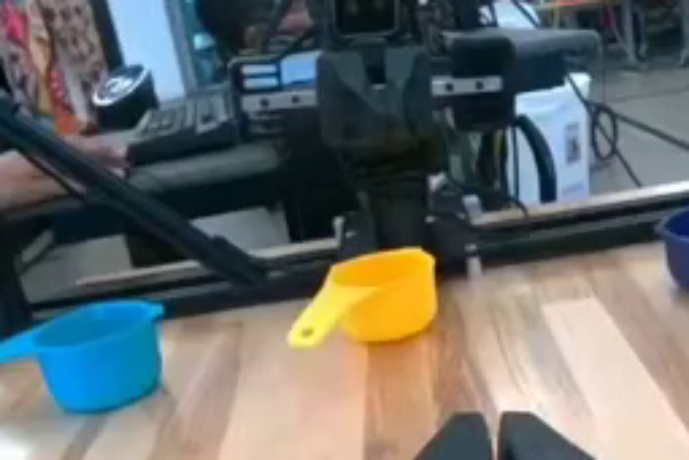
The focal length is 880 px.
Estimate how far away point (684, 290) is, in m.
0.648
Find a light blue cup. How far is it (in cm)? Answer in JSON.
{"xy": [95, 347], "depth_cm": 58.9}
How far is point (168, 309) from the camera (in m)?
0.765
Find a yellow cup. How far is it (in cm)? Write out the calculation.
Position in the image: (379, 293)
Endpoints: (314, 301), (435, 293)
Size in the image = sqrt((435 - 314)**2 + (301 - 293)**2) = 121 px
Physical size ~ 9.1 cm
Depth = focal length * physical size / size in the image = 880 * 9.1 / 121 = 66.2 cm
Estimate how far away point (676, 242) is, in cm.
63.0
